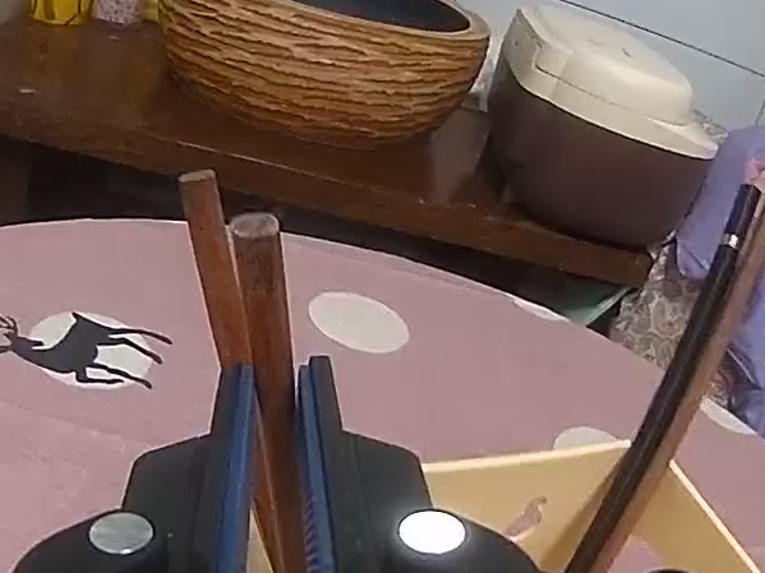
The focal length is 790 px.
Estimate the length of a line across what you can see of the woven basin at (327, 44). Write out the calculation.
True size ≈ 34.7 cm
Edge pixels: (157, 1), (466, 96)
Apparent size = √((466 − 157)² + (96 − 1)²) = 323 px
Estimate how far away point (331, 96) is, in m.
0.764
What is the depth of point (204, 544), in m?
0.079
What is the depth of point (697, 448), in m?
0.477
